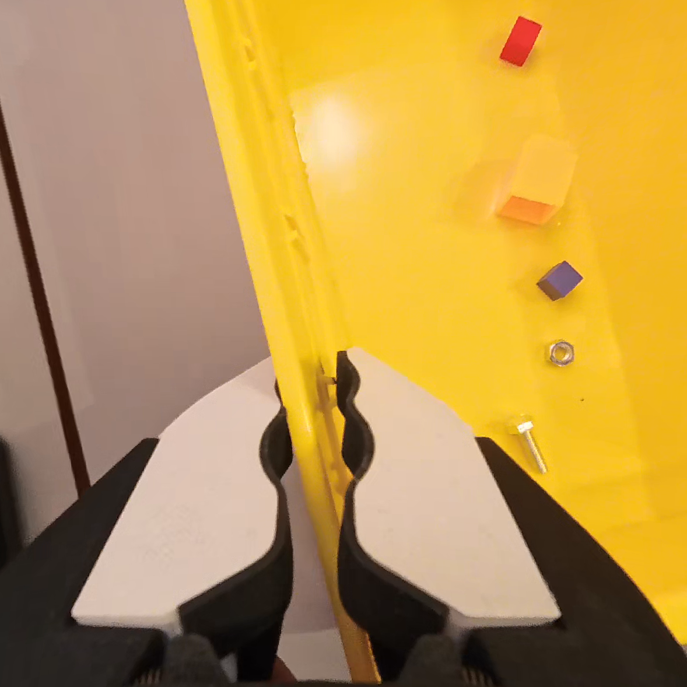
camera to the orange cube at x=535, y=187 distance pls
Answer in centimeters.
19.1 cm
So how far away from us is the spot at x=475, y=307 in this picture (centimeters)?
20.3 cm
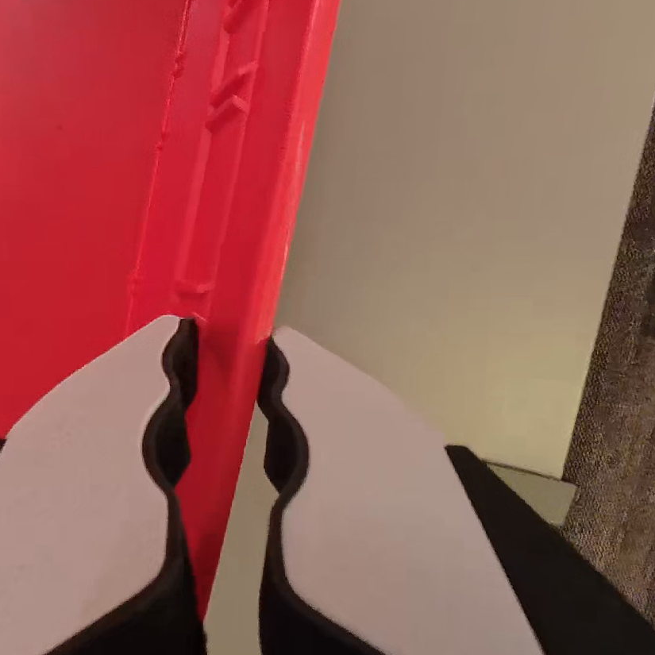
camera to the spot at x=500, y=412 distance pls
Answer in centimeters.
26.2 cm
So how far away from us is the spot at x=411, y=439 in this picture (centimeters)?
9.7 cm
